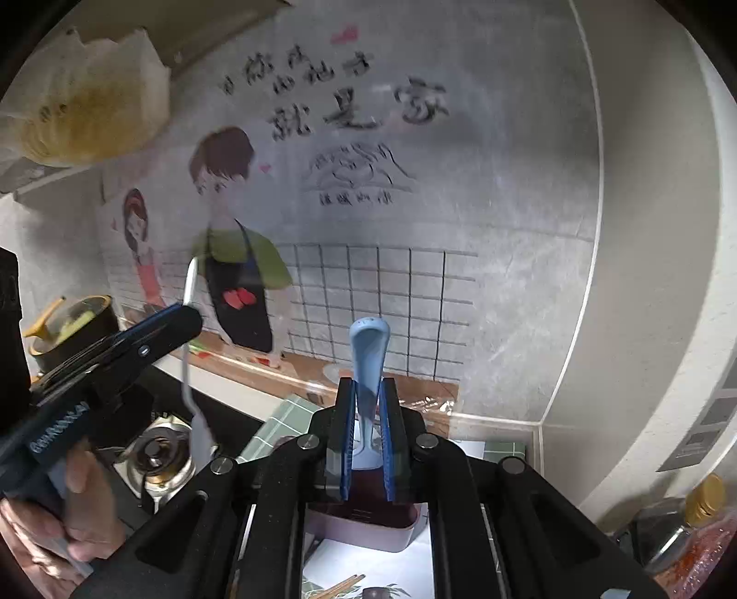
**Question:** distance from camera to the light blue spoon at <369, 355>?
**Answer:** From the lens, the light blue spoon at <369, 355> is about 11.8 cm away.

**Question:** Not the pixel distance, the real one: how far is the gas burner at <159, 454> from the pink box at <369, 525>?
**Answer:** The straight-line distance between the gas burner at <159, 454> and the pink box at <369, 525> is 39.2 cm.

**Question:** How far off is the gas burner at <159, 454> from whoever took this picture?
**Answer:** From the lens, the gas burner at <159, 454> is about 35.3 cm away.

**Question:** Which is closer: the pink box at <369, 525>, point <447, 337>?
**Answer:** Of the pink box at <369, 525> and point <447, 337>, the shallower in depth is the pink box at <369, 525>.

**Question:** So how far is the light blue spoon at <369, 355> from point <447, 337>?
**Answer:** Point <447, 337> lies at a distance from the light blue spoon at <369, 355> of about 26.6 cm.

